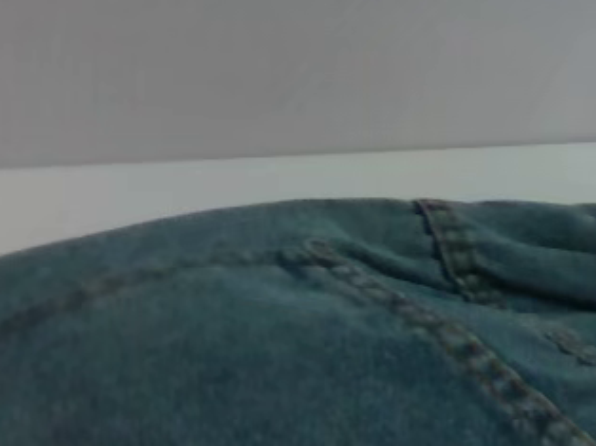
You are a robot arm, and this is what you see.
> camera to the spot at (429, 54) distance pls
Maybe 49.5 centimeters.
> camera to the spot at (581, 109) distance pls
Maybe 56.7 centimeters.
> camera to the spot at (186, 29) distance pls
Maybe 41.9 centimeters.
